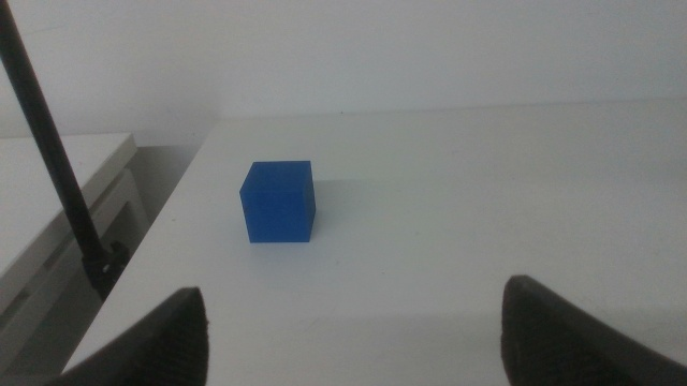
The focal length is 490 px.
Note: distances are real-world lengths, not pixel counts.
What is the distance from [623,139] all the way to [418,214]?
0.876 feet

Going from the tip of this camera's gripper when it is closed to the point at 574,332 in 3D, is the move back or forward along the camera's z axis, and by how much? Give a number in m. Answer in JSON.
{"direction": "back", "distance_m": 0.032}

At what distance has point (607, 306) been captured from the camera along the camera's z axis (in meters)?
0.316

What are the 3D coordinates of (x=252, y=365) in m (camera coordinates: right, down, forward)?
(-0.054, 0.104, 0.293)

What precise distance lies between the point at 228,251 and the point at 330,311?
0.112 m

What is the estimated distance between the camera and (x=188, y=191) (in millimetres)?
484

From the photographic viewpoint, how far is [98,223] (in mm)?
546

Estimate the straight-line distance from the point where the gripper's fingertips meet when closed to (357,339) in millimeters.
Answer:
195

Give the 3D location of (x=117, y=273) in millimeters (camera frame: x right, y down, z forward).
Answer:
(-210, 75, 455)

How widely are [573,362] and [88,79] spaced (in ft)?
2.203

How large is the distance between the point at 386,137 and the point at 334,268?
24.1 centimetres

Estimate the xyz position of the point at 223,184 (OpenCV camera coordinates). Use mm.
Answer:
(-120, -8, 490)

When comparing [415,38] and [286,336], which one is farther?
[415,38]

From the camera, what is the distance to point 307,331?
313 millimetres

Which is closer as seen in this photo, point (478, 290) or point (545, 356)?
point (545, 356)

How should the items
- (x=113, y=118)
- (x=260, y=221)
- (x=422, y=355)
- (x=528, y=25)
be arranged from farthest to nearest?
(x=113, y=118)
(x=528, y=25)
(x=260, y=221)
(x=422, y=355)

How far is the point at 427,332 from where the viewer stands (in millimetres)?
305

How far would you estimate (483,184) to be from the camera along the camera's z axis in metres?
0.456

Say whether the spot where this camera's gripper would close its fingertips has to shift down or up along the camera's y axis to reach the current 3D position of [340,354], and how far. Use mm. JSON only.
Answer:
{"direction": "down", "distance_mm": 67}

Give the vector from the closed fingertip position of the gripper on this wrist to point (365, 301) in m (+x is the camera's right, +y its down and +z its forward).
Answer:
(0.011, 0.044, 0.214)

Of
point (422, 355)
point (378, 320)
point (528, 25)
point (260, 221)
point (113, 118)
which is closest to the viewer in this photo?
point (422, 355)

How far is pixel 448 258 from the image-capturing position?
367 millimetres

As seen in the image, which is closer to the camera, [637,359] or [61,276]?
[637,359]

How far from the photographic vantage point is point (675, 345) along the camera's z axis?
286 millimetres

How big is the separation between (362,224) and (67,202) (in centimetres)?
25.9

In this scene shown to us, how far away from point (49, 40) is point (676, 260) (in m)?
0.688

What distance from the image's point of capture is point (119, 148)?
1.995ft
